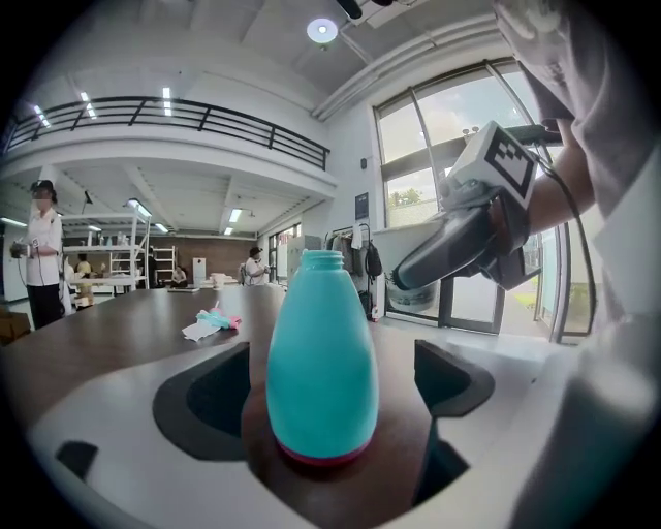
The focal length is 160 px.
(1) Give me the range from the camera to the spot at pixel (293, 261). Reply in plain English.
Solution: About 3.47 meters.
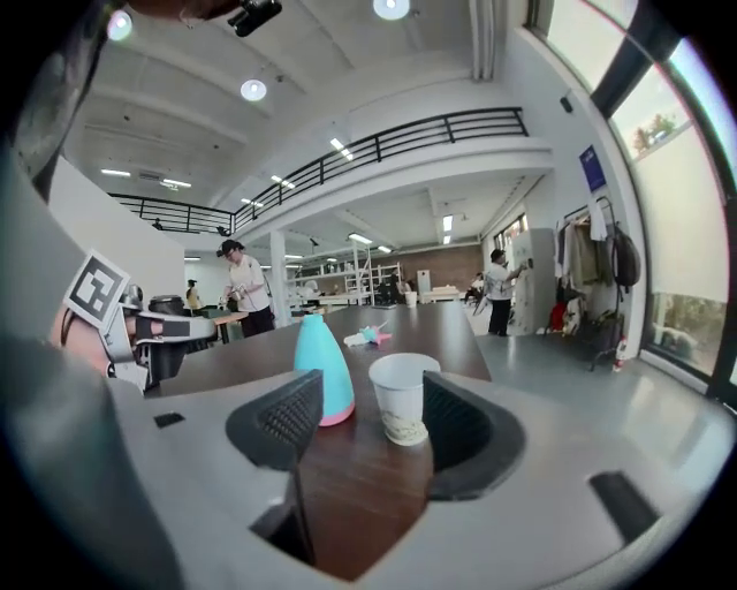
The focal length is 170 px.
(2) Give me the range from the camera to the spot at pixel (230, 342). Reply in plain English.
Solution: About 0.54 meters.
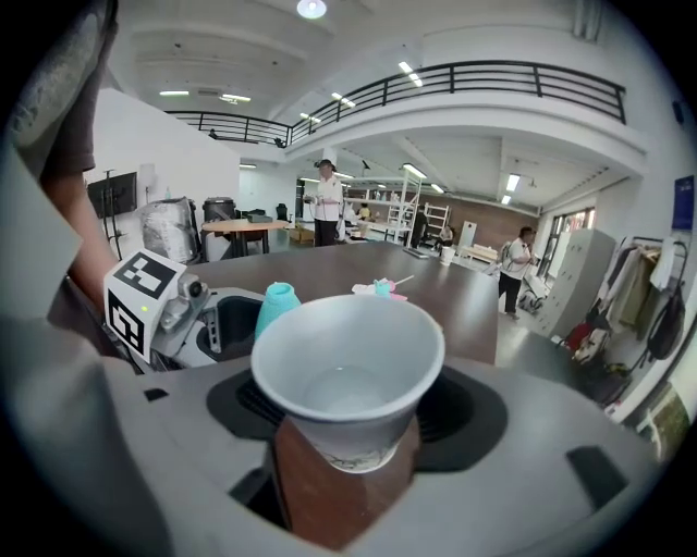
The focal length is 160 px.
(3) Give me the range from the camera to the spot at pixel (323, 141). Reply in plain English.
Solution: About 3.32 meters.
